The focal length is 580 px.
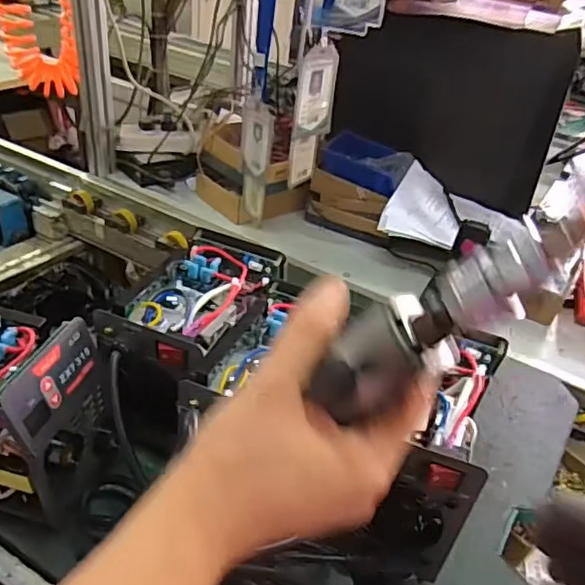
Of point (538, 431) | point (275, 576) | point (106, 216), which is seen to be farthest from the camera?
point (106, 216)

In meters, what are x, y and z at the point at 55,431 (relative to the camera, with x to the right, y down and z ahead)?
(-0.199, 0.118, 0.474)

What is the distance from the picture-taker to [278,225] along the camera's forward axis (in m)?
1.09

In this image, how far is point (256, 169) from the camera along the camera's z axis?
93.6 cm

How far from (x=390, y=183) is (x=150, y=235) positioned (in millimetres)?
435

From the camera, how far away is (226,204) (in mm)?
1086

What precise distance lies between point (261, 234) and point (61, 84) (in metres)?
0.48

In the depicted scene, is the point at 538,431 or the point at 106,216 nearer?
the point at 538,431

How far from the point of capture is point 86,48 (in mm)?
1063

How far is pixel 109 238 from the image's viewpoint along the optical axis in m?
1.11

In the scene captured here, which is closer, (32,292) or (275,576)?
(275,576)

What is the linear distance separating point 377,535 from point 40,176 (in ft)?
3.28

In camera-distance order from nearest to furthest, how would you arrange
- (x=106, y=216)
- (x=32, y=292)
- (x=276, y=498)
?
(x=276, y=498)
(x=32, y=292)
(x=106, y=216)

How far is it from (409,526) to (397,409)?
0.30m

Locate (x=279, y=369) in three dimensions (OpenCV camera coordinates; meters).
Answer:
(-0.005, 0.031, 0.226)

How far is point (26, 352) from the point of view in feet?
1.59

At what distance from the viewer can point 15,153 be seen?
1.23m

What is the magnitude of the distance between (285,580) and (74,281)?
2.241 ft

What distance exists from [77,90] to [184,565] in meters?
1.13

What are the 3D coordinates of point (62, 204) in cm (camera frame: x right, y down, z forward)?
(-43.3, -15.8, 112.6)

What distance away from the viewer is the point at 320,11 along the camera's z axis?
782 mm

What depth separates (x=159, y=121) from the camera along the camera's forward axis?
1191 millimetres

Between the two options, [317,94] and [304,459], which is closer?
[304,459]
